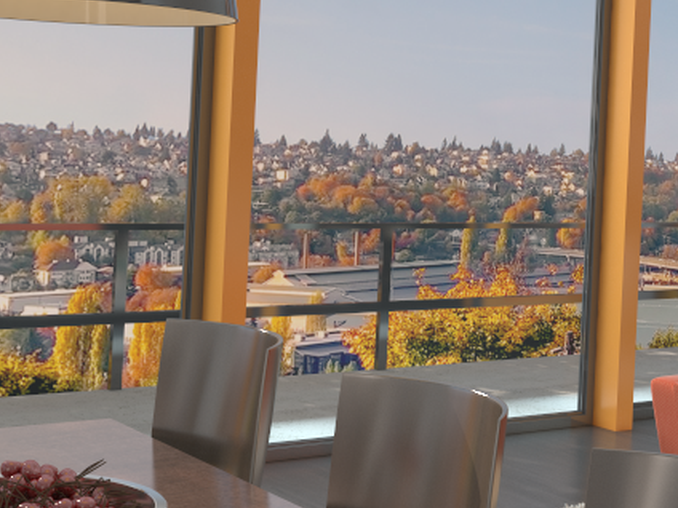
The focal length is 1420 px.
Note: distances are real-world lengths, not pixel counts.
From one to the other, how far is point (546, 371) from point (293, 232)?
163cm

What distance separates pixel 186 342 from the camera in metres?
3.39

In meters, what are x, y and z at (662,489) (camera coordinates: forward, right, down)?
(2.15, 0.49, 0.35)

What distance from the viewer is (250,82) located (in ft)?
18.8

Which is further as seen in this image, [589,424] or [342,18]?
[589,424]

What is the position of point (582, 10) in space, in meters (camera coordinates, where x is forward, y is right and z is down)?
(6.91, 1.21, -1.21)

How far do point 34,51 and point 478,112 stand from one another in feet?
7.14

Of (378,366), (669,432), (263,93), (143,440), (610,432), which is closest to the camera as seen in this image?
(143,440)

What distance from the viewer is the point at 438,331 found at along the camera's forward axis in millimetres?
6615

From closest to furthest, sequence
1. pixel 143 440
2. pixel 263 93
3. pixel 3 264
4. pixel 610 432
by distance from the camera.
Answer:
pixel 143 440
pixel 3 264
pixel 263 93
pixel 610 432

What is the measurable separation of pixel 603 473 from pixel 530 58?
15.7 feet

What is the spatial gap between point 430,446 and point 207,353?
2.78 ft

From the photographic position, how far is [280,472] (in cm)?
598

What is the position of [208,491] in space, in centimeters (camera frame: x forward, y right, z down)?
(285, -25, 46)

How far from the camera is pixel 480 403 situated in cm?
260

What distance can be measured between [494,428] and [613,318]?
464 centimetres

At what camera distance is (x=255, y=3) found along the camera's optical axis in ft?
18.7

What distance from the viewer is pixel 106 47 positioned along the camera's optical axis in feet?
18.3

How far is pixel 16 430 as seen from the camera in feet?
10.9

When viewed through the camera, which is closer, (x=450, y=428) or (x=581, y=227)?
(x=450, y=428)

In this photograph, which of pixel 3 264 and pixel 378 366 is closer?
pixel 3 264

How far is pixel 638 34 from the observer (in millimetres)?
6865

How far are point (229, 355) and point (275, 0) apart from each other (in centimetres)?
293
